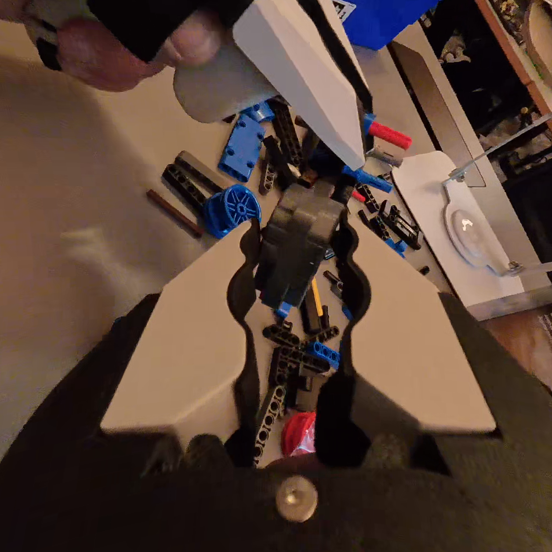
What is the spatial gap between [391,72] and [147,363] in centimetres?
52.6

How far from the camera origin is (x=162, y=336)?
0.083 meters

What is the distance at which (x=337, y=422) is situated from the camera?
20.8 cm

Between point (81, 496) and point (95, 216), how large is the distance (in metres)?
0.163

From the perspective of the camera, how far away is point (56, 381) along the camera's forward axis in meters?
0.162

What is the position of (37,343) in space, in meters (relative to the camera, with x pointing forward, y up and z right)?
(0.162, -0.028, -0.102)

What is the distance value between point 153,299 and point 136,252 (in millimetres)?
115

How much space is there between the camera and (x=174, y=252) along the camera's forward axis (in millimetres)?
209

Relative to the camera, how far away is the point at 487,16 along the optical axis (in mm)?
1391

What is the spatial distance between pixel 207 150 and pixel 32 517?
22.8 cm

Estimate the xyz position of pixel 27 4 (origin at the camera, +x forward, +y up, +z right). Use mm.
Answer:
(137, 106, -96)

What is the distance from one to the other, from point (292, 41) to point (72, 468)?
0.377 ft

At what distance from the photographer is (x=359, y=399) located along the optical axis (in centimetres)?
7.2

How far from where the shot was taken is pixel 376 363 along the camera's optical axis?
74 millimetres

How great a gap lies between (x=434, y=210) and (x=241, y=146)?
0.250m

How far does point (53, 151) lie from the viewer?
0.191 meters

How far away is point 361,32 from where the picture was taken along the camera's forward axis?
1.343 feet

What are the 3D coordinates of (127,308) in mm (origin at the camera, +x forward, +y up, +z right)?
(186, -15, -74)
